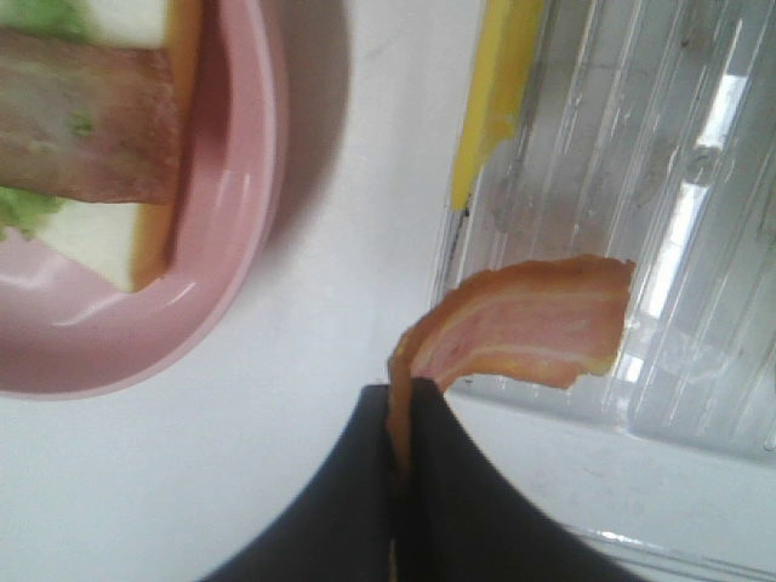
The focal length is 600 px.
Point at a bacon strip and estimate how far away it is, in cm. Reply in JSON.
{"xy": [90, 120], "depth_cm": 16.1}
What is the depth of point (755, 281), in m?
0.177
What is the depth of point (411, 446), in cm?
9.8
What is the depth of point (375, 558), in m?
0.064
